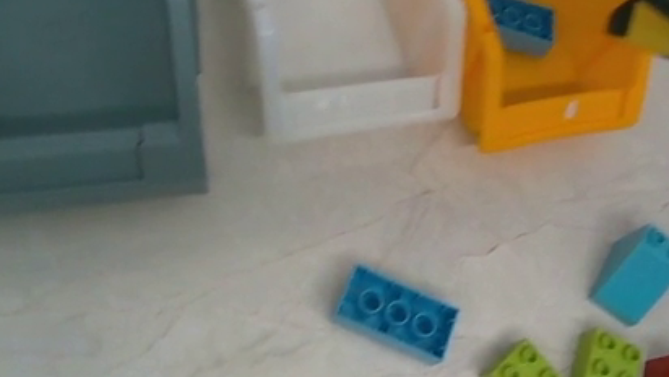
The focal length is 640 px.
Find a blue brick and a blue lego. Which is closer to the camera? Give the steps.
Blue brick: pixel (523, 23), depth ≈ 44.3 cm
Blue lego: pixel (380, 307), depth ≈ 34.5 cm
Compare the depths: 34.5 < 44.3
Answer: blue lego
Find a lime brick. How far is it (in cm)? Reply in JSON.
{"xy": [608, 368], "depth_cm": 36.3}
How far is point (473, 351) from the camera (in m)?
0.371
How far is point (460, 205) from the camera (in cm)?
40.5
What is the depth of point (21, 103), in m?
0.361
